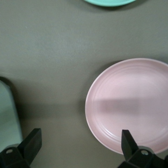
the pink plate seen at (140, 105) L/R:
right
axial distance tip to the pink plate seen at (140, 105):
118 millimeters
EE-frame vertical error the pink plate seen at (140, 105):
11 millimeters up
